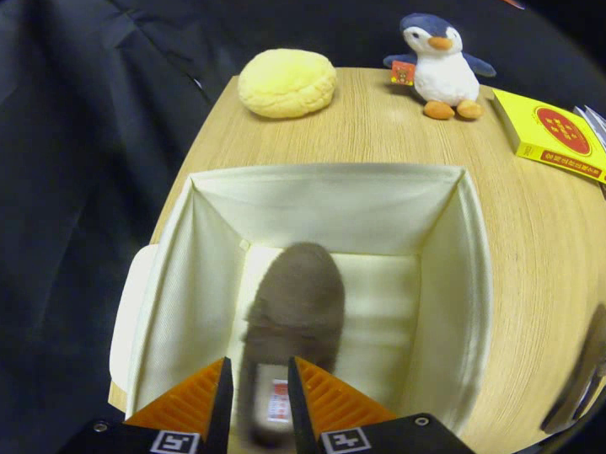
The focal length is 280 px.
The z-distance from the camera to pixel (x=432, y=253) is 22.6 cm.
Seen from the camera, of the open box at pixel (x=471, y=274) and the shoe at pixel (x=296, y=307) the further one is the shoe.
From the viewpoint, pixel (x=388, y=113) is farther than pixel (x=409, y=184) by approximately 24.1 cm.
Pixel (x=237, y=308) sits 29.7 cm from the camera.
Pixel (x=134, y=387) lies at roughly 12.7 cm from the camera.
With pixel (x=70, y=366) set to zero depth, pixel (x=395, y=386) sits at -20.0 cm.
